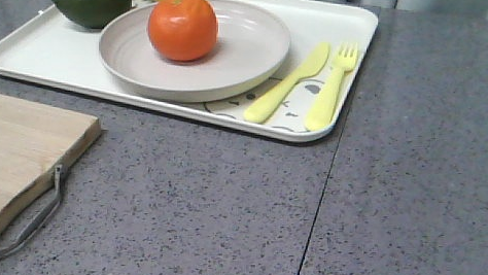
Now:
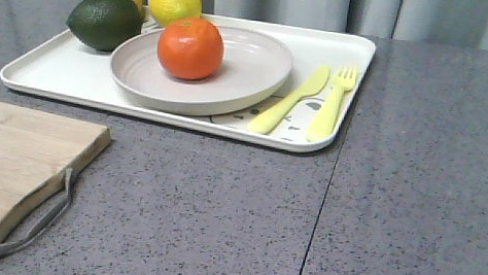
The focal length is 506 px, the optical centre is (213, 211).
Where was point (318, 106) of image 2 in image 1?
[317, 89]
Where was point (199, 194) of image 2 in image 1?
[193, 190]
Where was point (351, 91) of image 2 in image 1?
[352, 71]
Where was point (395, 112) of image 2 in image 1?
[397, 94]
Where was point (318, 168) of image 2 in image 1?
[317, 159]
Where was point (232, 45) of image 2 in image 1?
[227, 20]
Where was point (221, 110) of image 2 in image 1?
[216, 97]
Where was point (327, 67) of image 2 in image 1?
[327, 44]
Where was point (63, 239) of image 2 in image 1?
[54, 242]
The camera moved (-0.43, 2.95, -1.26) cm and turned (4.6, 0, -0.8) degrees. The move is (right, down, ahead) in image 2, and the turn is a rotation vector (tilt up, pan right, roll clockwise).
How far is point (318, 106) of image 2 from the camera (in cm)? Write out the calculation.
Match in image 1: (317, 89)
Lens distortion: small
Without the rotation = (317, 89) rotated by (-4.6, 0, 0.8) degrees = (317, 133)
Parallax in y = 133 - 106 = 27 px
Pixels from centre = 133 - 211 = -78 px
Depth = (focal length · move down - pixels from centre · move ahead) / parallax = (506 · 2.95 - (-78) · (-1.26)) / 27 = (1492.7 - 98.28) / 27 = 1394.42 / 27 = 51.6 cm
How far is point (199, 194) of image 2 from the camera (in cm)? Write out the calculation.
Match in image 1: (193, 190)
Lens distortion: small
Without the rotation = (193, 190) rotated by (-4.6, 0, 0.8) degrees = (193, 230)
Parallax in y = 230 - 194 = 36 px
Pixels from centre = 230 - 211 = 19 px
Depth = (focal length · move down - pixels from centre · move ahead) / parallax = (506 · 2.95 - 19 · (-1.26)) / 36 = (1492.7 - (-23.94)) / 36 = 1516.64 / 36 = 42.1 cm
